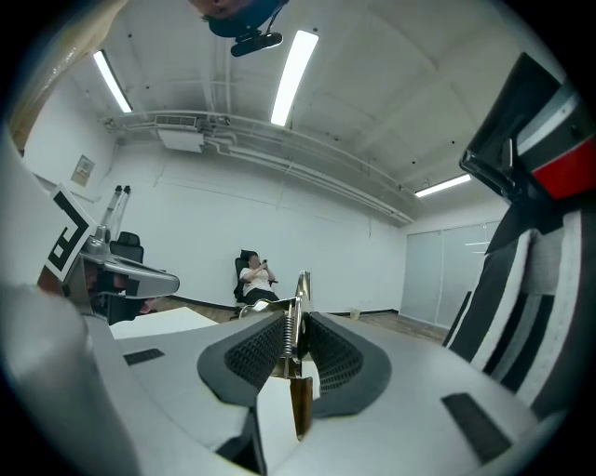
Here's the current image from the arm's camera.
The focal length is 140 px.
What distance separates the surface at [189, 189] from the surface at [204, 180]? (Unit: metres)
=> 0.33
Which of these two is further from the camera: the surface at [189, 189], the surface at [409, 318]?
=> surface at [409, 318]
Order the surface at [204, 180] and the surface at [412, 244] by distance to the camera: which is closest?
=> surface at [204, 180]
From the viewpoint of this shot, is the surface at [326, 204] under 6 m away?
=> Yes.
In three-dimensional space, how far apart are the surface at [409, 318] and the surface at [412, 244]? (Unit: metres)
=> 2.14
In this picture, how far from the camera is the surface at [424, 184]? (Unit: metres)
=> 2.93
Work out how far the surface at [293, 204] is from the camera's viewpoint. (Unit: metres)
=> 2.84
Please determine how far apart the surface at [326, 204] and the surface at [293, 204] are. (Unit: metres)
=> 0.79
